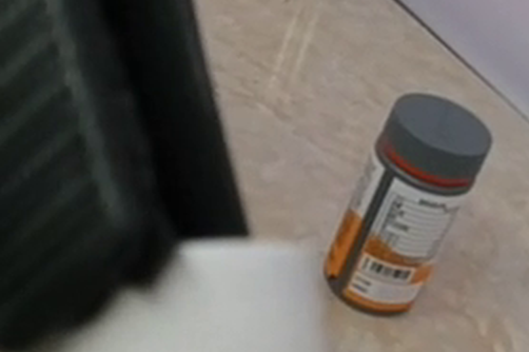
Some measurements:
I'd like the distance from the camera to the grey cap at 432,134.
A. 452 mm B. 280 mm
A.
In the real world, how wide is the grey cap at 432,134?
A. 50 mm B. 26 mm C. 14 mm
A.
Can you tell how far the white cap at 225,333 is from the camera?
A. 72 mm B. 123 mm
A.
